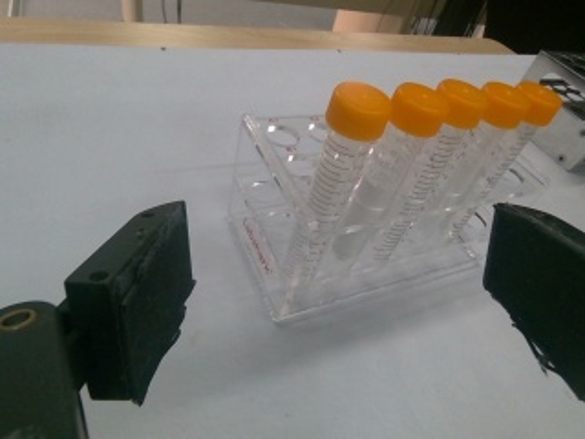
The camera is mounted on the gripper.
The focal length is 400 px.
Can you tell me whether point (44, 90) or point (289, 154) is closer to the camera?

Point (289, 154).

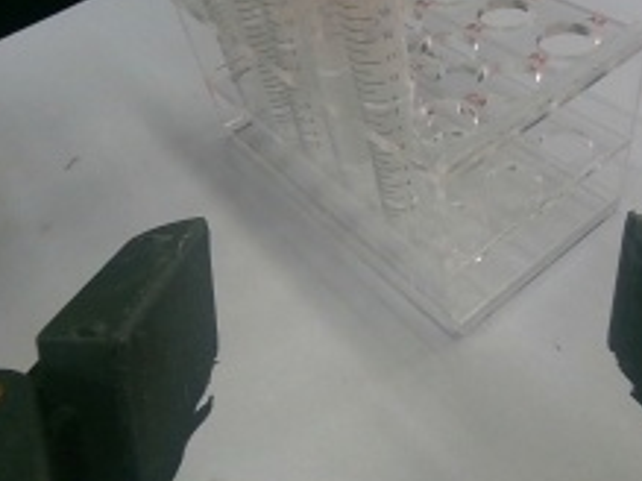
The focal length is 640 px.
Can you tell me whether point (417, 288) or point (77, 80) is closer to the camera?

Point (417, 288).

